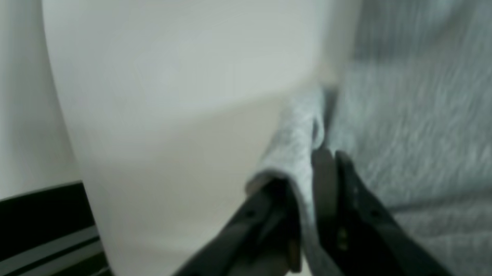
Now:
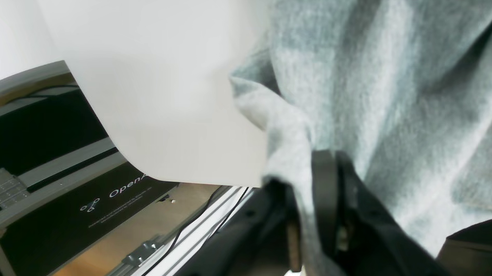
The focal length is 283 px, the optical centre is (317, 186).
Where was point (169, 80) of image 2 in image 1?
[178, 221]
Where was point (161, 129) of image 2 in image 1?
[162, 253]
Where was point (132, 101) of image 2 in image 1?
[142, 230]
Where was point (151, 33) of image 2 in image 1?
[172, 191]
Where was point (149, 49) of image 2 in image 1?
[168, 200]
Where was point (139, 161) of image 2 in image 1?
[132, 273]
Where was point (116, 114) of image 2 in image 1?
[123, 236]
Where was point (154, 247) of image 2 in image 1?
out of view
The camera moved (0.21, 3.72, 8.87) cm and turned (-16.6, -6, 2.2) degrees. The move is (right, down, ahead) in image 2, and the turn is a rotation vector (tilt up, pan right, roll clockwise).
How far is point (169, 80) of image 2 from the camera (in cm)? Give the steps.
Match in image 1: (178, 221)
Lens distortion: small
Corrected for the turn = (178, 221) rotated by (16.6, 6, -2.2) degrees = (213, 143)
Parallax in y = 143 − 80 = 63 px
Pixels from centre = 143 − 186 = -43 px
Depth = (focal length × move down − pixels from centre × move ahead) ÷ parallax = (283 × 3.72 − (-43) × 8.87) ÷ 63 = (1052.76 − (-381.41)) ÷ 63 = 1434.17 ÷ 63 = 22.8 cm
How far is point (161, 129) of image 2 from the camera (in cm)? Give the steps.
Match in image 1: (162, 253)
Lens distortion: small
Corrected for the turn = (162, 253) rotated by (16.6, 6, -2.2) degrees = (203, 173)
Parallax in y = 173 − 129 = 44 px
Pixels from centre = 173 − 186 = -13 px
Depth = (focal length × move down − pixels from centre × move ahead) ÷ parallax = (283 × 3.72 − (-13) × 8.87) ÷ 44 = (1052.76 − (-115.31)) ÷ 44 = 1168.07 ÷ 44 = 26.5 cm
